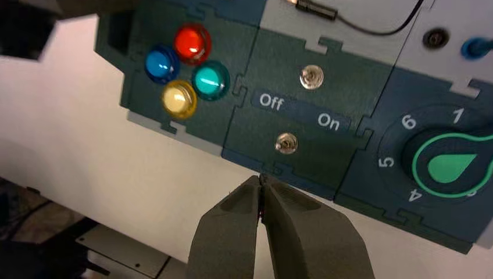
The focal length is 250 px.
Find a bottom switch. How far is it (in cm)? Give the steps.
Pixel: (286, 143)
Endpoints: (276, 140), (297, 147)
Span in pixels = √((297 − 276)² + (147 − 140)²) = 22 px
True span ≈ 1.7 cm
Depth = focal length × true span / span in pixels = 250 × 1.7 / 22 = 19.3 cm
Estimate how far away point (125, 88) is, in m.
0.229
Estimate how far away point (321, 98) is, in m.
0.185
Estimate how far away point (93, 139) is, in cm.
36.5
